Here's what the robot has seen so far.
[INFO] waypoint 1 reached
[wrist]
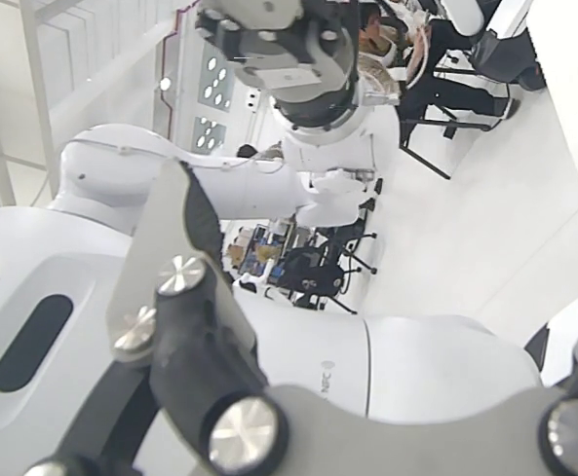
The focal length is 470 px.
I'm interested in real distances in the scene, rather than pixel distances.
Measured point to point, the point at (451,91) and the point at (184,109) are 443.0 cm apart.
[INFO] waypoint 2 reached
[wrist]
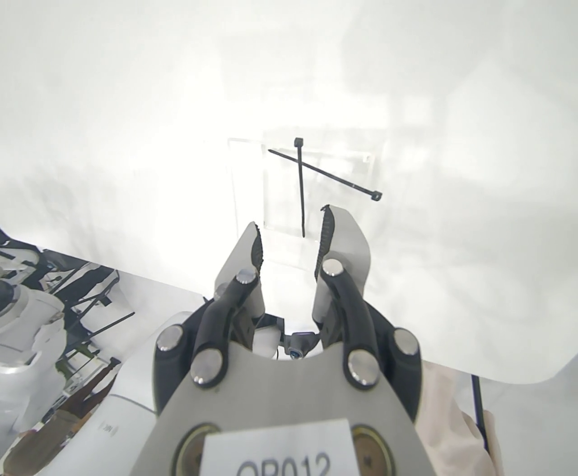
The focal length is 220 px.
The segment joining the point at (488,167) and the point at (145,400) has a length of 60.3 cm.
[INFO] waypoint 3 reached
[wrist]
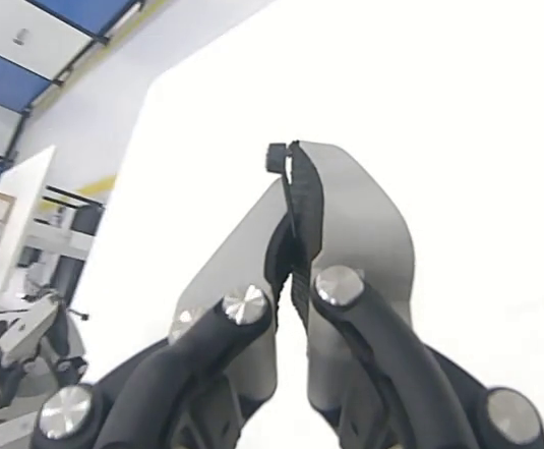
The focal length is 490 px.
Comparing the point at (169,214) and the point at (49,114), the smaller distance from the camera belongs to the point at (169,214).
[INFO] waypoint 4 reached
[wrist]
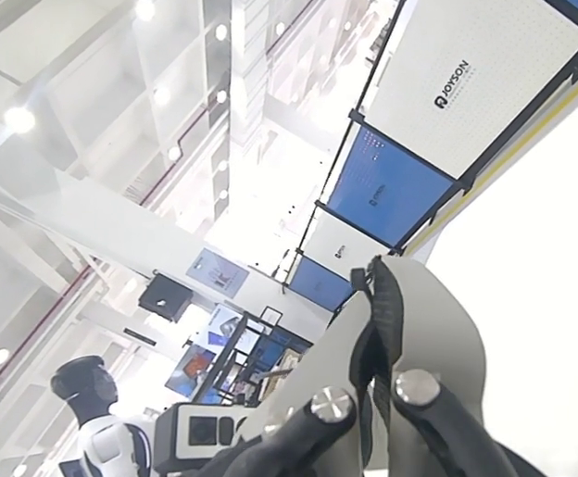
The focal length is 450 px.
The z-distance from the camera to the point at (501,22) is 212.7 cm.
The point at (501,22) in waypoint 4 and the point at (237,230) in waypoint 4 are 546.6 cm apart.
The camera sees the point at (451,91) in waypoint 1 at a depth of 202.8 cm.
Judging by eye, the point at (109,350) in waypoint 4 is 698.2 cm from the camera.
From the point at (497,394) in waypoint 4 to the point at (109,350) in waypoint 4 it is 742.6 cm.
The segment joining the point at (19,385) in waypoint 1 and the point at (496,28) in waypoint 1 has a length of 182.1 cm.
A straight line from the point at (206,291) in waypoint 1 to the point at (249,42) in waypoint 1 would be 18.9 cm long.
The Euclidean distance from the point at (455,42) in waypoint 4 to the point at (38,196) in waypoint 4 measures 491.1 cm.
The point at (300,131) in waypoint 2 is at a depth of 15.3 cm.
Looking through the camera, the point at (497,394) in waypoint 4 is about 28.7 cm away.
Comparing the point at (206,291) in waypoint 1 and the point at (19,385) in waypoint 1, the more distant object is the point at (19,385) in waypoint 1.
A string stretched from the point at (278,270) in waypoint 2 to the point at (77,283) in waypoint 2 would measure 231.5 cm.
